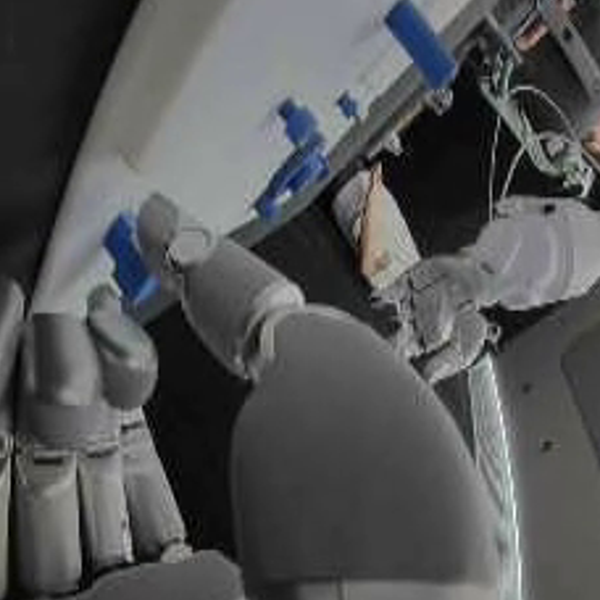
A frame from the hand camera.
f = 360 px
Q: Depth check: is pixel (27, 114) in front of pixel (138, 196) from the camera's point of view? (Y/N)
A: Y
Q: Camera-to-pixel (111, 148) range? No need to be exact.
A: 9 cm
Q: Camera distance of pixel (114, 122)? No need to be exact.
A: 8 cm
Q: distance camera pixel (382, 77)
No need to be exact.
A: 30 cm
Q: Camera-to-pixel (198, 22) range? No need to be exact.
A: 7 cm
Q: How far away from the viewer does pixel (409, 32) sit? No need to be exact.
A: 15 cm
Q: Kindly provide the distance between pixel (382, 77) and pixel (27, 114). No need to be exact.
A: 30 cm
